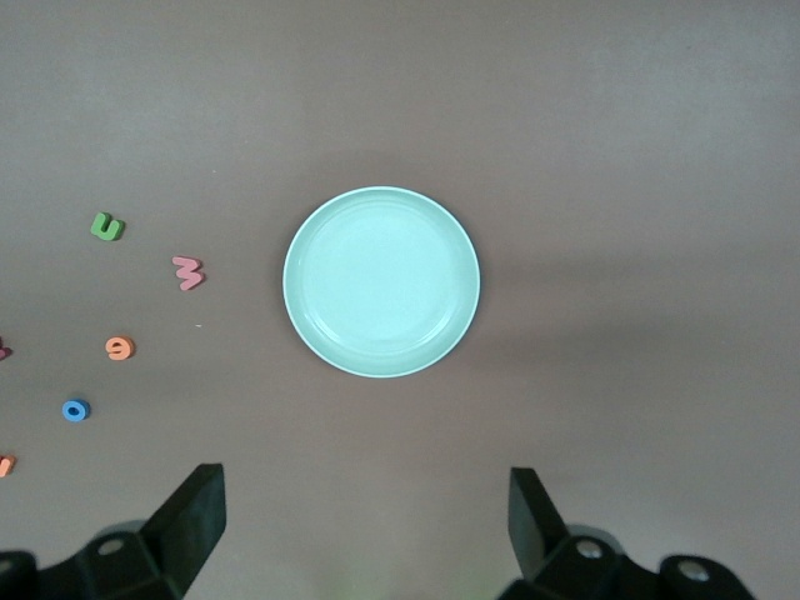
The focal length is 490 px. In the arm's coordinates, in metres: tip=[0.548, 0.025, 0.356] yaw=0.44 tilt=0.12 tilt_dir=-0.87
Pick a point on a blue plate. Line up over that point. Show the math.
Blue plate: at (381, 275)
Spot straight below the gripper: (378, 280)
Offset right in the image ≈ 0.003 m
Offset up in the image ≈ 0.005 m
Image right, in the arm's axes = (cos(yaw), sin(yaw)) = (cos(0.44), sin(0.44)) = (0.905, 0.426)
Image up, in the arm's axes = (-sin(yaw), cos(yaw)) = (-0.426, 0.905)
Move = offset right · image right + offset up · image up = 0.003 · (0.905, 0.426) + 0.005 · (-0.426, 0.905) = (0.001, 0.006) m
Target = tip + move = (0.548, 0.025) + (0.001, 0.006) = (0.549, 0.031) m
Length of the move = √(0.001² + 0.006²) = 0.006 m
Already lined up (within 0.02 m)? 0.006 < 0.02, so yes
